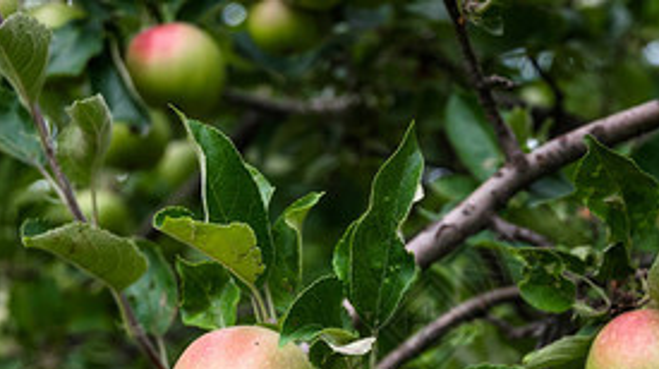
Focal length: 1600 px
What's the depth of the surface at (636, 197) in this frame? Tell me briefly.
Around 0.779 metres.
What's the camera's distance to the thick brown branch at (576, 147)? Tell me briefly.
Approximately 0.842 metres.
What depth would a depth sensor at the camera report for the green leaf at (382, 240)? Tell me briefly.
Close to 0.730 metres.
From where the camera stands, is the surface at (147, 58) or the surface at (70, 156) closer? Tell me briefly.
I'd say the surface at (70, 156).
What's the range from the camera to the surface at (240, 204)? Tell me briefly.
Maybe 0.739 metres.
